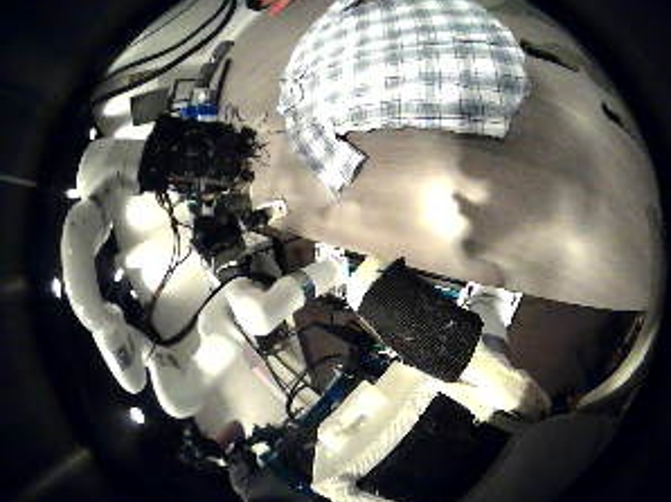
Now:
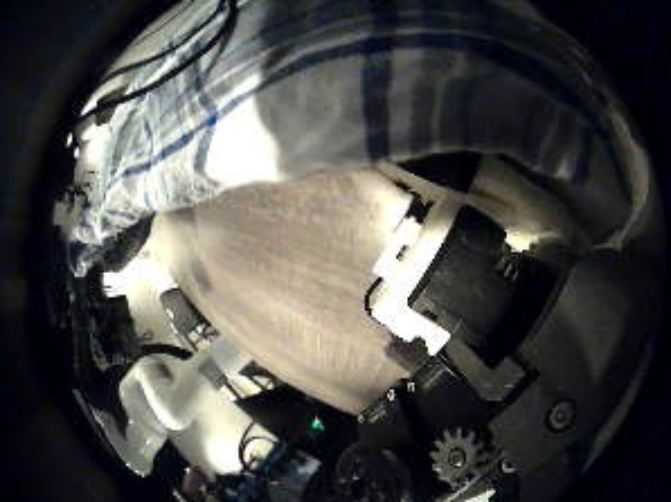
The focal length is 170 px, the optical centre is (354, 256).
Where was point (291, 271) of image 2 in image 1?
[418, 159]
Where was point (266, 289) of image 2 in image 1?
[402, 172]
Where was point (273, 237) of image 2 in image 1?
[412, 148]
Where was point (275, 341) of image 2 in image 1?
[397, 207]
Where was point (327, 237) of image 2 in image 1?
[434, 144]
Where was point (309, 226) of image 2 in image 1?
[427, 142]
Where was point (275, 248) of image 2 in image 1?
[412, 152]
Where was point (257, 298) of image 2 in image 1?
[394, 180]
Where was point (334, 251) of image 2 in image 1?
[436, 148]
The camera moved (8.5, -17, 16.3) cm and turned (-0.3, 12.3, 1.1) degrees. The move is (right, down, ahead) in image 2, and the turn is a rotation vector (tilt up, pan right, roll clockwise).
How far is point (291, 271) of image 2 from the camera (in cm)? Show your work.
Same point in image 1: (418, 159)
Lens distortion: too large to triangulate
Estimated depth ~ 9.6 cm
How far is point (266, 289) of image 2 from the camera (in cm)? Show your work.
Same point in image 1: (402, 172)
Lens distortion: too large to triangulate
Estimated depth ~ 11.3 cm
